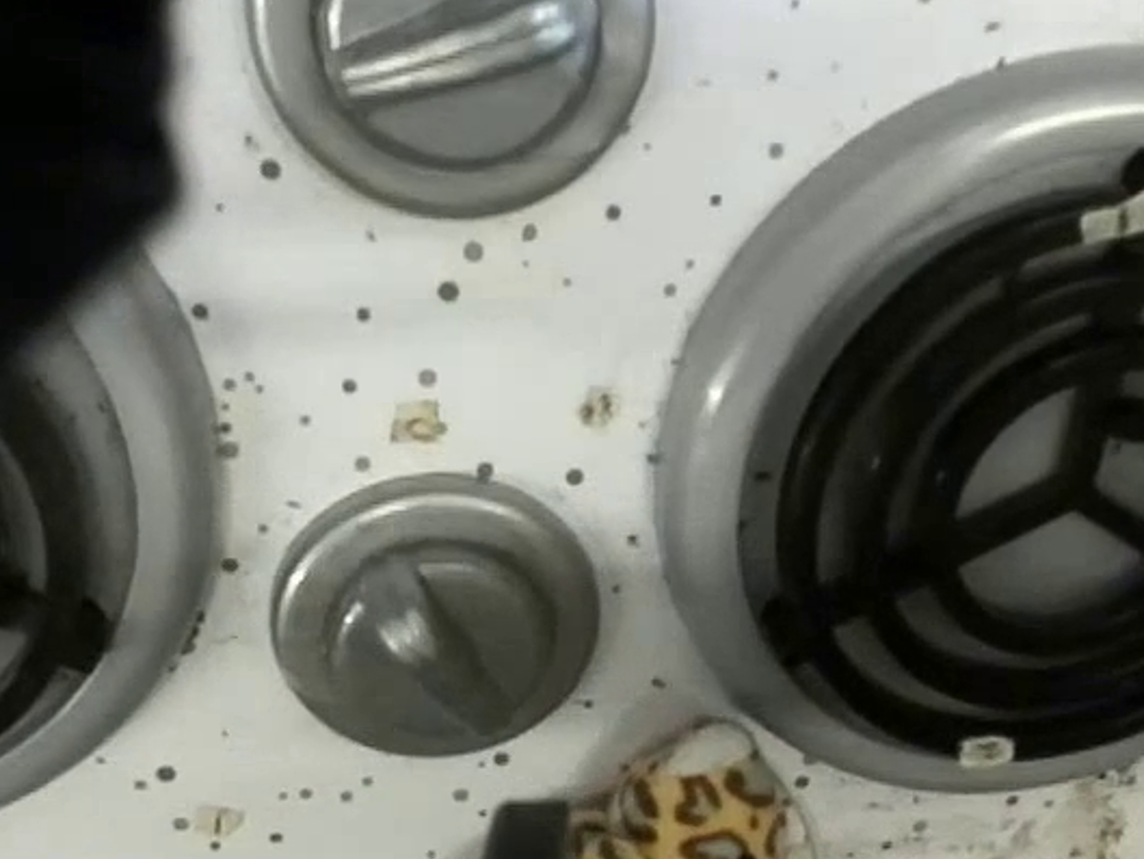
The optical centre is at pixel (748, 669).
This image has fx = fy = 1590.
Question: How is the knob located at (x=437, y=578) positioned relative to the camera? Give its x, y, z in centimetres, where the axes are x right, y down, z forward.
Answer: -4.7, -1.3, 24.7

Question: Where would the plush toy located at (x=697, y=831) be in the camera's coordinate system (x right, y down, z forward)? Give x, y, z in centimetres.
Answer: -0.7, 2.8, 26.6

